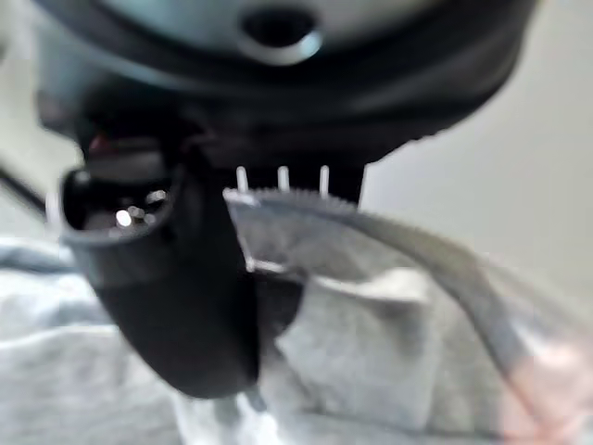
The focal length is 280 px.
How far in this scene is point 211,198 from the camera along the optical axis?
7.5cm

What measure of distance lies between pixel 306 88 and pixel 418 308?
69 mm

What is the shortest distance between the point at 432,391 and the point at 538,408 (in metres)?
0.032

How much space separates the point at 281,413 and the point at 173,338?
0.156ft

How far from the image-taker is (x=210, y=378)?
0.097 m

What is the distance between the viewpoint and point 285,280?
0.092 meters

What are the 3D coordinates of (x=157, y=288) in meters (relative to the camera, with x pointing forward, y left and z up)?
(0.070, 0.035, -0.014)

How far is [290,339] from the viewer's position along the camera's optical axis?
92mm

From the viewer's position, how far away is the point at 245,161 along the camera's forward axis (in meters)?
0.073

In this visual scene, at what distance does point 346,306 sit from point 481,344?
4.5 cm

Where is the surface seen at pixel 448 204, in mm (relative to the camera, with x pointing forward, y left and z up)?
(455, -249, 45)

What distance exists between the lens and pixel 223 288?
0.084 meters

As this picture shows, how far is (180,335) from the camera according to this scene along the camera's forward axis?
0.265 ft

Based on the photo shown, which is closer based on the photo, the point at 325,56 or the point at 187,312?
the point at 325,56

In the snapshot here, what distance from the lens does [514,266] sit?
0.428 metres

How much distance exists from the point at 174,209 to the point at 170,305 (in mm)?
27

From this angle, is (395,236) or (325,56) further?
(395,236)

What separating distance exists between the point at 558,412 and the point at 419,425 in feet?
0.134

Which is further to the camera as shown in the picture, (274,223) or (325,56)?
(274,223)

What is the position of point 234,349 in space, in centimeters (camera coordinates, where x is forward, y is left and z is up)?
(9.3, 2.0, -3.9)

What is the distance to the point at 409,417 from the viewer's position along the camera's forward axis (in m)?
0.089
